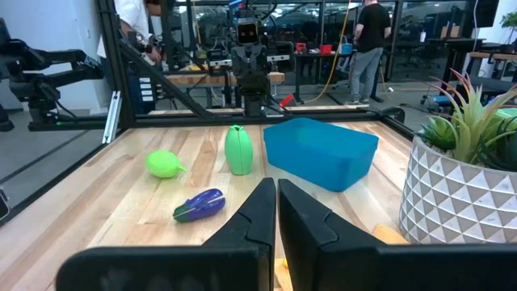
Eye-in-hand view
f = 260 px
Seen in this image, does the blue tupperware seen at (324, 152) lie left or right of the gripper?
right

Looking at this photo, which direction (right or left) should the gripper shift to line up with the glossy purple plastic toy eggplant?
left

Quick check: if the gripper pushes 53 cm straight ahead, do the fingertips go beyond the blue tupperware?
Yes.

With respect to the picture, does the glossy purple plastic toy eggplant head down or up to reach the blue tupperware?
up

